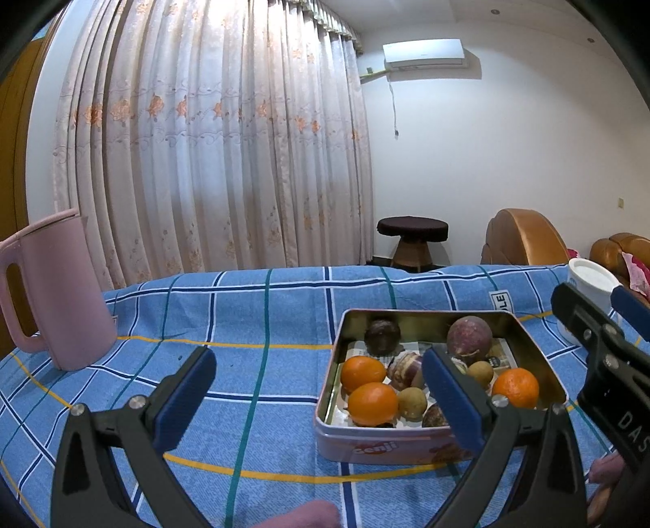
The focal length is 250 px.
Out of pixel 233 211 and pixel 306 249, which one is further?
pixel 306 249

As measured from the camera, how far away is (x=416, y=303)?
0.282 metres

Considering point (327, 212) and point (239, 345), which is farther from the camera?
point (327, 212)

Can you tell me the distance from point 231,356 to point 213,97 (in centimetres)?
120.8

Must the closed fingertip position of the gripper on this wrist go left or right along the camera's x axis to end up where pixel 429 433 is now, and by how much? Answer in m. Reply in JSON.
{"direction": "right", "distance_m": 0.066}

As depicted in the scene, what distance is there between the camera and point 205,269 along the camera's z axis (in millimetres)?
1140

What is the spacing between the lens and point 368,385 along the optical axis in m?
0.179

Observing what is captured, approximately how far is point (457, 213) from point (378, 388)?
239.4 centimetres

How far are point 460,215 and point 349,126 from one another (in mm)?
1321

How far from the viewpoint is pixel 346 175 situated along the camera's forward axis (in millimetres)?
1934

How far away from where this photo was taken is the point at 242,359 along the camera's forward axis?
26.2 centimetres

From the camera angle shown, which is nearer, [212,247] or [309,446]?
[309,446]

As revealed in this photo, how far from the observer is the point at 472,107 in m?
1.560

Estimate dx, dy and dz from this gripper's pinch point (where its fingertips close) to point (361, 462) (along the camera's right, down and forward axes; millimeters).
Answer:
(31, 97, 9)

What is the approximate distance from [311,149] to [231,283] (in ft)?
4.929

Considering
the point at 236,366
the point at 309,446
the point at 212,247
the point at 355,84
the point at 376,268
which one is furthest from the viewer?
the point at 355,84

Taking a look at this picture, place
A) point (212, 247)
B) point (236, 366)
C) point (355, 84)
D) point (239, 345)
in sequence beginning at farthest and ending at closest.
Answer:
point (355, 84), point (212, 247), point (239, 345), point (236, 366)

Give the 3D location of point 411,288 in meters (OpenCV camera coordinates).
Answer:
(0.115, 0.013, 0.290)

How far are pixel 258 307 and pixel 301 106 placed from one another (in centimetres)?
159.7

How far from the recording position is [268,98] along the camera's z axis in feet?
3.686

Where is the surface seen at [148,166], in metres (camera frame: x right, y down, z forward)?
(-0.678, -0.446, 0.753)

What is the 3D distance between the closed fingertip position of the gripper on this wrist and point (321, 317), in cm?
16.5

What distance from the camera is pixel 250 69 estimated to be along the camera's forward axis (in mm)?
981

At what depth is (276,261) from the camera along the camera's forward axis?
1.400 metres

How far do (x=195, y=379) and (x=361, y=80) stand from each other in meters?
2.842

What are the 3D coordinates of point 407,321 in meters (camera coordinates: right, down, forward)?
(0.097, 0.047, 0.254)

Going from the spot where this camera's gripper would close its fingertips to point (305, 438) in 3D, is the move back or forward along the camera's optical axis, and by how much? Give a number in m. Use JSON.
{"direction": "forward", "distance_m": 0.037}
